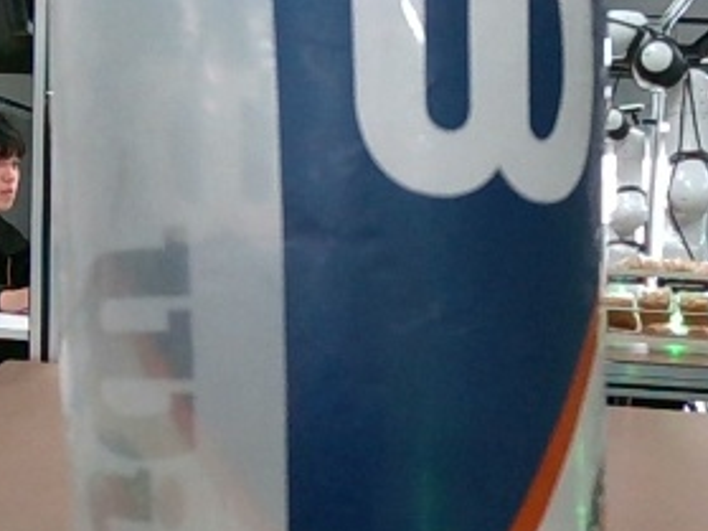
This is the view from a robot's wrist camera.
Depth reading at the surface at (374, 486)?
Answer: approx. 3.9 in
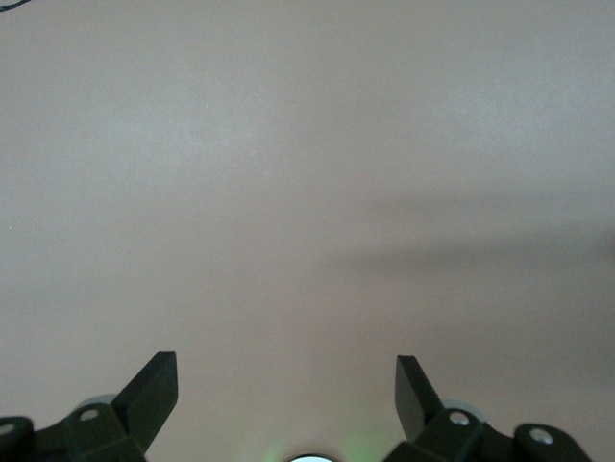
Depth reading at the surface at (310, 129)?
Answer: approx. 23.1 in
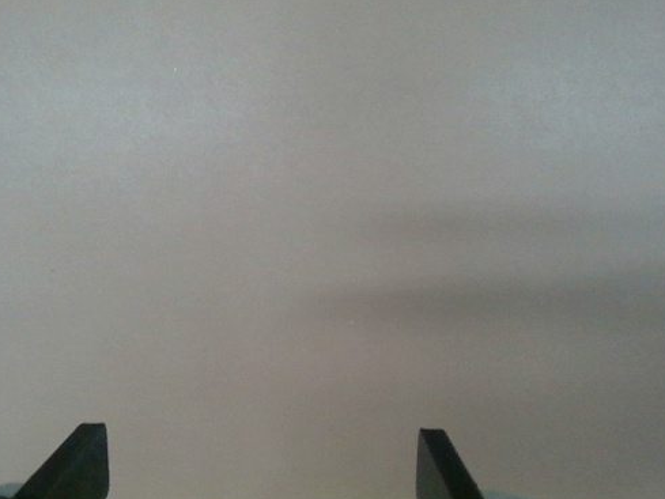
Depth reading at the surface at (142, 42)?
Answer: approx. 22.1 in
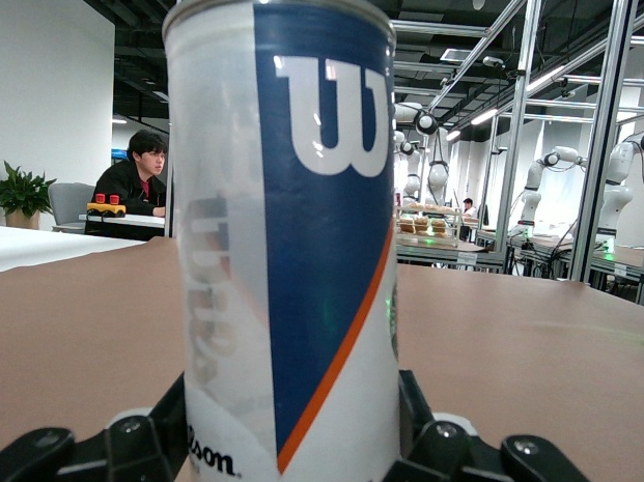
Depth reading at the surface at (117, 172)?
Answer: approx. 92.6 in
